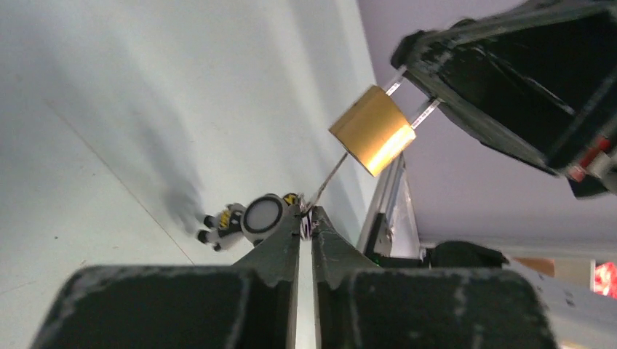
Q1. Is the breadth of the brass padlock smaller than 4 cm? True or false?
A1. true

